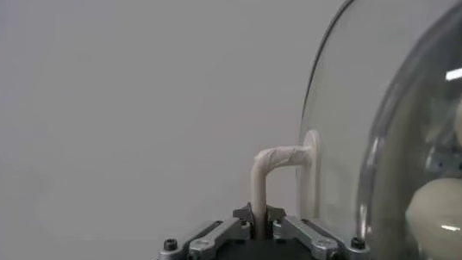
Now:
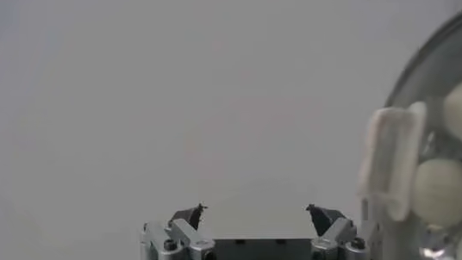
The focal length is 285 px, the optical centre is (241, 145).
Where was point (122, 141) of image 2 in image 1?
[58, 186]
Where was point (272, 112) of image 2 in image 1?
[230, 127]
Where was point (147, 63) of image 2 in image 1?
[77, 89]
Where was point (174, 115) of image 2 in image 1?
[116, 147]
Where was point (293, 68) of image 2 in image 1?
[247, 74]
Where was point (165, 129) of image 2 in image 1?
[107, 164]
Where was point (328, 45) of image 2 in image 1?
[284, 42]
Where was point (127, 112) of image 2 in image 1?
[59, 150]
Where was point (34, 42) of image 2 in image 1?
out of view
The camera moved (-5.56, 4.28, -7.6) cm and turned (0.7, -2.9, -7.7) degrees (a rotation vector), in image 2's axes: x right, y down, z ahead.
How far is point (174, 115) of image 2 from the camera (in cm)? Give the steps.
Match in image 1: (116, 147)
Lens distortion: small
Corrected for the turn = (116, 147) rotated by (-0.7, 2.9, 7.7) degrees = (133, 135)
Parallax in x = 133 - 174 = -41 px
Pixels from centre = 133 - 241 = -108 px
Depth = (focal length * move right - pixels from centre * move ahead) / parallax = (285 * (-5.56) - (-108) * (-7.6)) / (-41) = (-1584.6 - 820.8) / (-41) = -2405.4 / (-41) = 58.7 cm
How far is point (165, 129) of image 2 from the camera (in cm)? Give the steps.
Match in image 1: (107, 164)
Lens distortion: small
Corrected for the turn = (107, 164) rotated by (-0.7, 2.9, 7.7) degrees = (123, 150)
Parallax in x = 123 - 165 = -42 px
Pixels from centre = 123 - 241 = -118 px
Depth = (focal length * move right - pixels from centre * move ahead) / parallax = (285 * (-5.56) - (-118) * (-7.6)) / (-42) = (-1584.6 - 896.8) / (-42) = -2481.4 / (-42) = 59.1 cm
